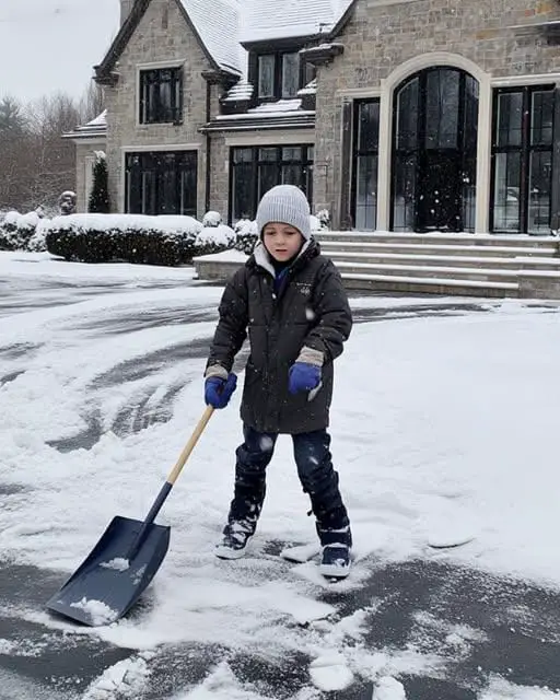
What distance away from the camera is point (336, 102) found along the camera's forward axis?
68.8ft

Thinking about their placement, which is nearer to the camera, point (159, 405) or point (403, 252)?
point (159, 405)

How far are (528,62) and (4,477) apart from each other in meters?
17.0

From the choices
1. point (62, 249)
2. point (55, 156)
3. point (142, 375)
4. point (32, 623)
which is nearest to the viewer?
point (32, 623)

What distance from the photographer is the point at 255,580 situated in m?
3.57

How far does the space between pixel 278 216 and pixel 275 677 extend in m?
1.84

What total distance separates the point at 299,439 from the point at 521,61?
17.3 m

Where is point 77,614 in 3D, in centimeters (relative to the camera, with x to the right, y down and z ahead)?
(-75, 97, 314)

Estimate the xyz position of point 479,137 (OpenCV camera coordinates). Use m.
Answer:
(4.54, -4.83, 19.42)

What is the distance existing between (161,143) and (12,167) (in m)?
31.1

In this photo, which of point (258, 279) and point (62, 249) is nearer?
point (258, 279)

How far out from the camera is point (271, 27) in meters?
26.5

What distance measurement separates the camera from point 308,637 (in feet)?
9.96

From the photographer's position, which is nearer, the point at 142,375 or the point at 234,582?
the point at 234,582

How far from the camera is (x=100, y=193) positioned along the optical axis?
91.0 feet

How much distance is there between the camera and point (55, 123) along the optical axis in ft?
214

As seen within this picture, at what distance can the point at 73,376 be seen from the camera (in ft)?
25.1

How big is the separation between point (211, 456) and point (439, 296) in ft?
33.1

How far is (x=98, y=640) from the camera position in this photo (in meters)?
2.99

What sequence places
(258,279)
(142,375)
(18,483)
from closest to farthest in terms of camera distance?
(258,279), (18,483), (142,375)

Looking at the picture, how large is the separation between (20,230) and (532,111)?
50.9 feet

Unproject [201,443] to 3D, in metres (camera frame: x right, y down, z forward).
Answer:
(-0.50, 0.60, 5.49)

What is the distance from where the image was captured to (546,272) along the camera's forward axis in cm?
1399
